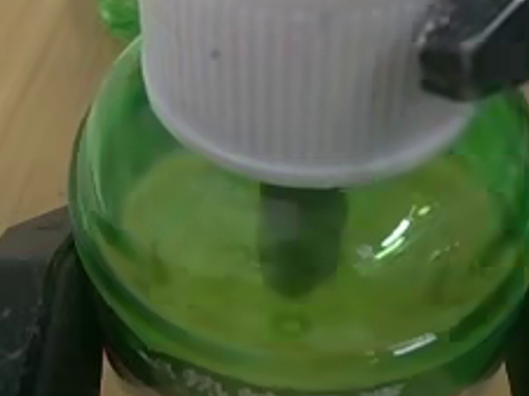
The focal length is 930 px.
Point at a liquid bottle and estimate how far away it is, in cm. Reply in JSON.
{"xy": [310, 237], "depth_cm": 6.7}
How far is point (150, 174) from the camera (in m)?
0.070
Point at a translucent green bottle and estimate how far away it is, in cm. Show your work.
Location: (321, 376)
Edge pixels: (78, 247), (517, 307)
Size in the image = √((517 - 78)² + (307 - 247)²) = 443 px
Real size ≈ 3.6 cm
Distance from the camera = focal length × real size / size in the image = 930 × 3.6 / 443 = 7.6 cm
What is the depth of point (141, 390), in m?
0.080
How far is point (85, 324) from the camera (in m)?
0.079
